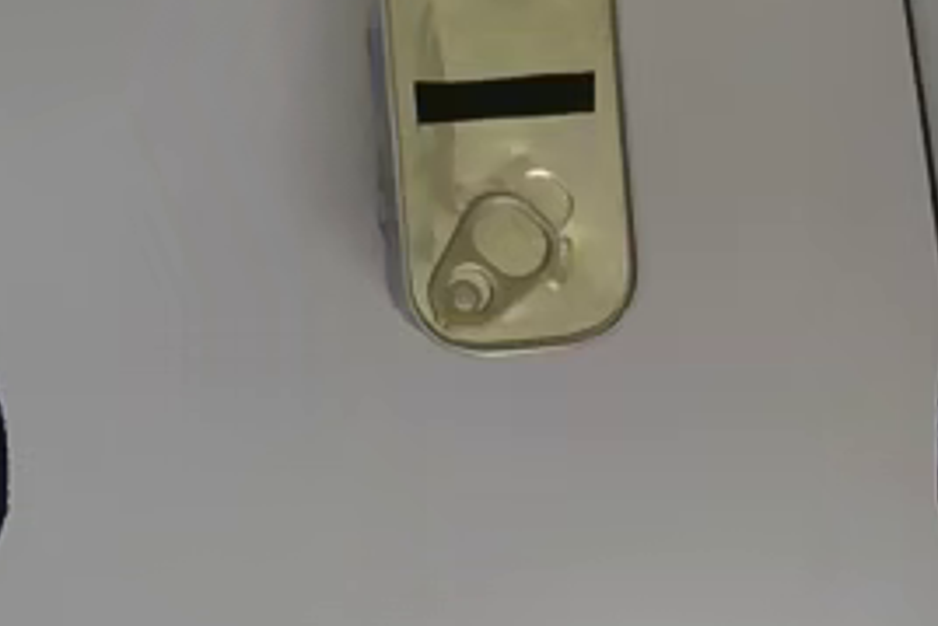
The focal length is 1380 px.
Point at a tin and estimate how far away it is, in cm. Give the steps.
Position in the image: (509, 148)
Edge pixels: (385, 143), (626, 125)
Apparent size = sqrt((626 - 385)^2 + (143 - 125)^2) = 242 px
Actual size ≈ 5.7 cm
Distance = focal length * actual size / apparent size = 1380 * 5.7 / 242 = 32.5 cm
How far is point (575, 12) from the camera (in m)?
0.33
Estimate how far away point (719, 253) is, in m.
0.38
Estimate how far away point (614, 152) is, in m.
0.33
